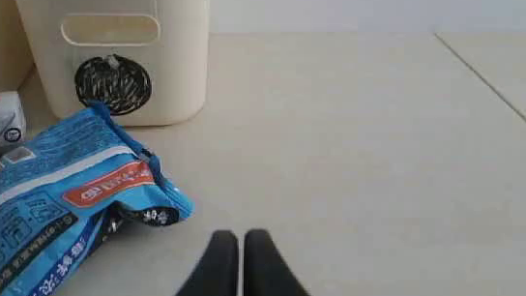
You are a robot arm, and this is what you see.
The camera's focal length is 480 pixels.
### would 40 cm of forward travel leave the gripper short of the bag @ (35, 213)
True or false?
False

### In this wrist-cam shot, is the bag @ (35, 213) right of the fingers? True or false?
False

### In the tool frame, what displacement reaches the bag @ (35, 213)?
Left: 13.4 cm, then down: 8.3 cm, then forward: 17.1 cm

